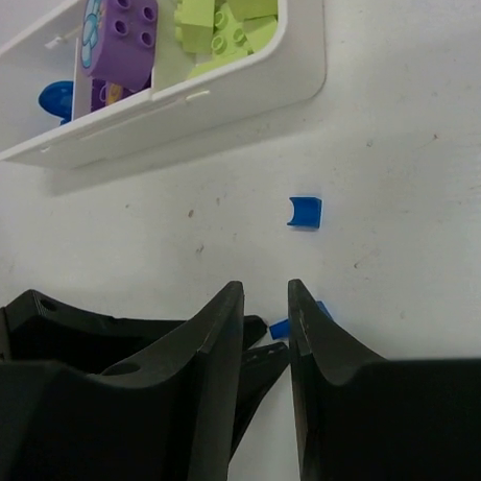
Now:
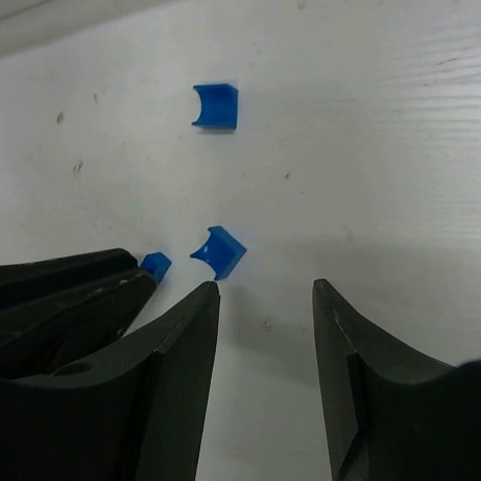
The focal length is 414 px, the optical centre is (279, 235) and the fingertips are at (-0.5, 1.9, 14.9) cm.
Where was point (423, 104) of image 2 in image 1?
[458, 217]
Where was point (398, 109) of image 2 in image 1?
[440, 219]
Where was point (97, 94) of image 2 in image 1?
[219, 198]
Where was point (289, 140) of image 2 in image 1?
[358, 238]
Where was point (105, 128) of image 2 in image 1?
[223, 223]
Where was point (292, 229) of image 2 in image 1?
[358, 305]
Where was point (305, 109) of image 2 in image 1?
[370, 216]
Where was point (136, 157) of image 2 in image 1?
[244, 245]
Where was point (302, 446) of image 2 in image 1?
out of view
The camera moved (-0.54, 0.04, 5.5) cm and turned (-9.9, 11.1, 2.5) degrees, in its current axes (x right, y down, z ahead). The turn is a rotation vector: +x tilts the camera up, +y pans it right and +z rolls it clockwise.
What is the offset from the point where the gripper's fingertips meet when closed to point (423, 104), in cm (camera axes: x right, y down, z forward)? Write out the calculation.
Match in image 1: (458, 217)
Lens distortion: small
Without the rotation = (458, 217) rotated by (9.9, -11.1, -2.5) degrees = (370, 141)
Shift in x = 370 - 423 = -53 px
Pixels from centre = 370 - 279 = 91 px
Depth = (focal length * move right - pixels from centre * move ahead) / shift = (414 * (-0.54) - 91 * 5.5) / (-53) = (-223.56 - 500.5) / (-53) = -724.06 / (-53) = 13.7 cm
Right of the camera = (x - centre x) * depth / focal length = (423 - 279) * 13.7 / 414 = 4.8 cm
Down from the camera = (y - centre y) * depth / focal length = (104 - 235) * 13.7 / 414 = -4.3 cm
From the fingertips = (right, down, depth) - fingertips = (4.8, -4.3, 13.7) - (-0.5, 1.9, 14.9) = (5.3, -6.2, -1.2) cm
Between the fingers? no
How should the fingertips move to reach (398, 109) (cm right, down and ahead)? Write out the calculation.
Match in image 1: (440, 219)
Lens distortion: small
Without the rotation = (440, 219) rotated by (9.9, -11.1, -2.5) degrees = (353, 144)
Shift in x = 353 - 398 = -45 px
Pixels from centre = 353 - 279 = 74 px
Depth = (focal length * move right - pixels from centre * move ahead) / shift = (414 * (-0.54) - 74 * 5.5) / (-45) = (-223.56 - 407) / (-45) = -630.56 / (-45) = 14.0 cm
Right of the camera = (x - centre x) * depth / focal length = (398 - 279) * 14.0 / 414 = 4.0 cm
Down from the camera = (y - centre y) * depth / focal length = (109 - 235) * 14.0 / 414 = -4.3 cm
From the fingertips = (right, down, depth) - fingertips = (4.0, -4.3, 14.0) - (-0.5, 1.9, 14.9) = (4.5, -6.2, -0.9) cm
Between the fingers? no
